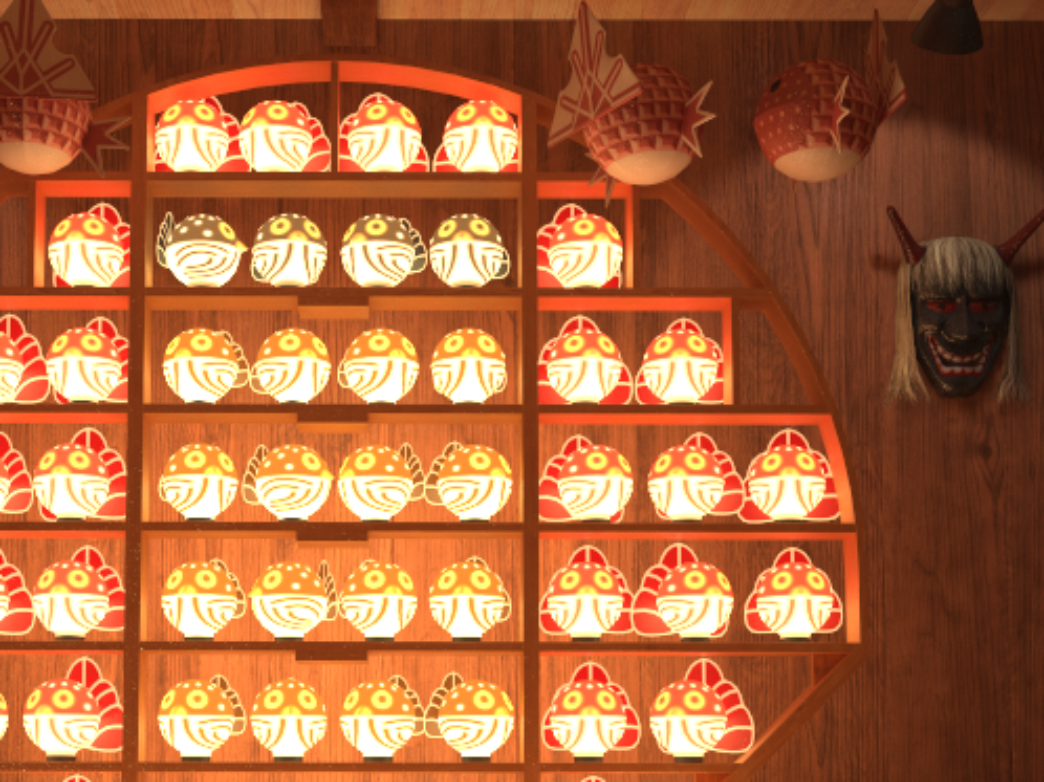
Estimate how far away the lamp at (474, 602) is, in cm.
343.9
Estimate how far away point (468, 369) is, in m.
3.41
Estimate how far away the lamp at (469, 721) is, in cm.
342.0
